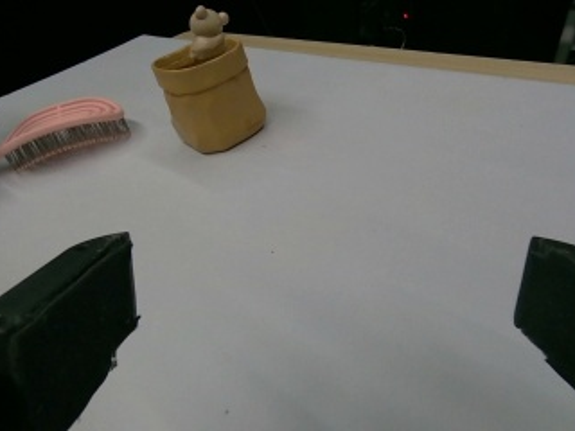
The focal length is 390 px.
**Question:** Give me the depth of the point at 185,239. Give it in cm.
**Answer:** Roughly 26.5 cm

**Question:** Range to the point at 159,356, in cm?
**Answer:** Roughly 20.0 cm

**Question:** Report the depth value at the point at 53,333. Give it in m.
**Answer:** Roughly 0.060 m

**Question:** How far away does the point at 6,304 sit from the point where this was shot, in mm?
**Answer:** Roughly 60 mm

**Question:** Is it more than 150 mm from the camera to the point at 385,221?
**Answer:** Yes

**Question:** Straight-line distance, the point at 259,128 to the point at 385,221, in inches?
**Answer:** Roughly 6.5 in

